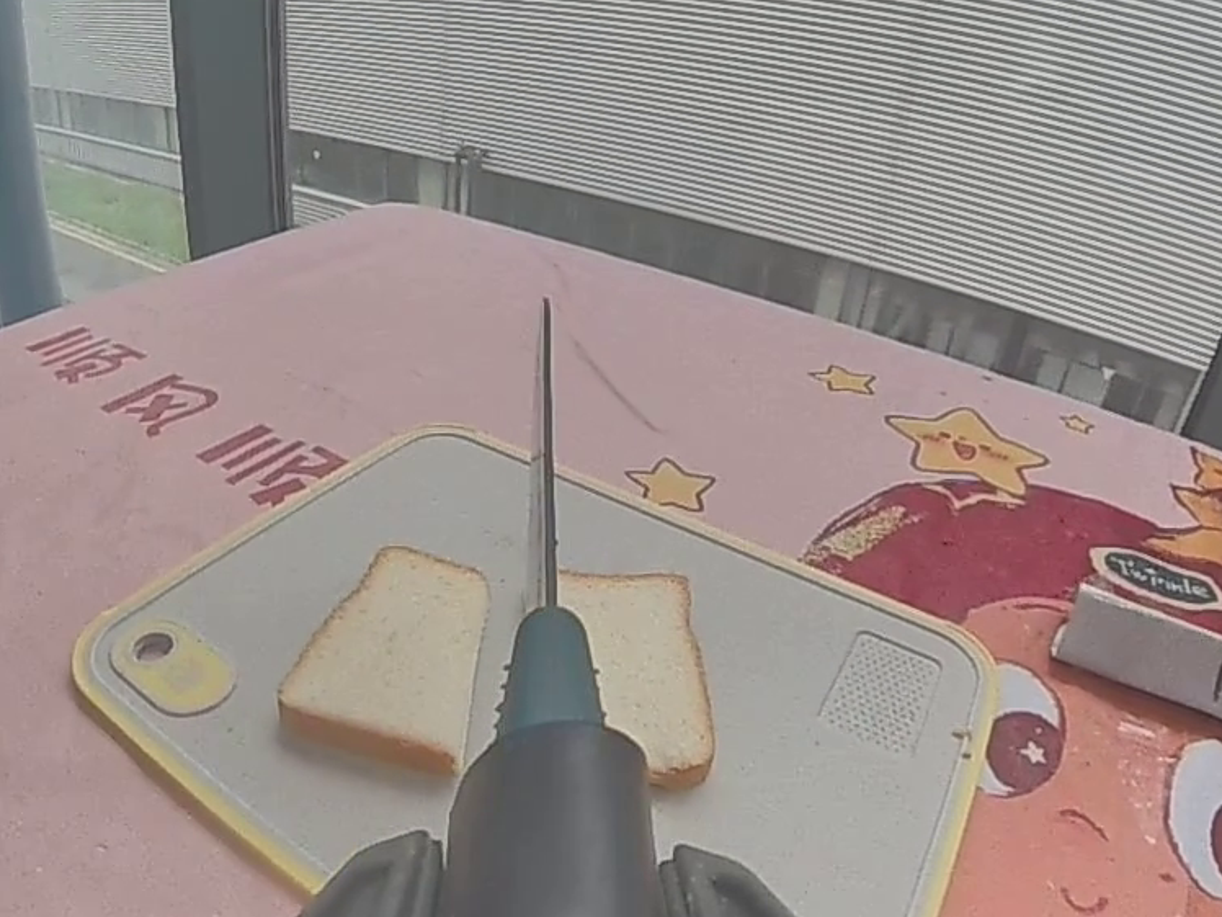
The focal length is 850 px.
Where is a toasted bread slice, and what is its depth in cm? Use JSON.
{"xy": [379, 685], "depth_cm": 23.6}
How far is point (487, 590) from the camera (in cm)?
27.9
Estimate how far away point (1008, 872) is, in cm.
20.4
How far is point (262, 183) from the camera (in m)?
1.395
